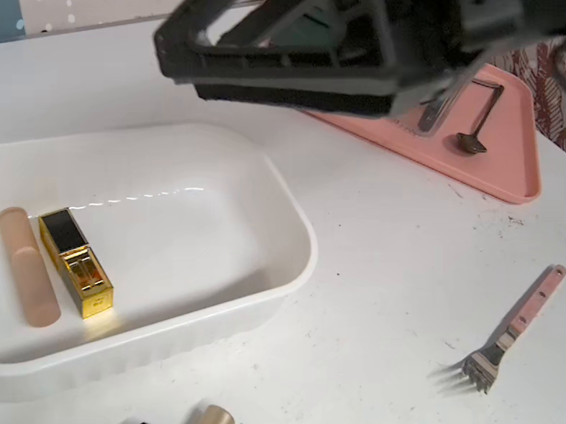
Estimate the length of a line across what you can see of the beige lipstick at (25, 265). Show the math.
Real span ≈ 9.1 cm
Edges: (7, 208), (46, 326)
Span in the image = √((46 − 7)² + (326 − 208)²) = 124 px
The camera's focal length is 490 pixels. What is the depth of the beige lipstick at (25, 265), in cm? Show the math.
Distance = focal length × real span / span in the image = 490 × 9.1 / 124 = 36.0 cm
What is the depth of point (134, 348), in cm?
28.3
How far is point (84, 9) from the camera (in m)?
0.580
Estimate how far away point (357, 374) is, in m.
0.361
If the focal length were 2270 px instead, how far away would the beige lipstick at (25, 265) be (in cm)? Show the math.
Distance = focal length × real span / span in the image = 2270 × 9.1 / 124 = 166.6 cm
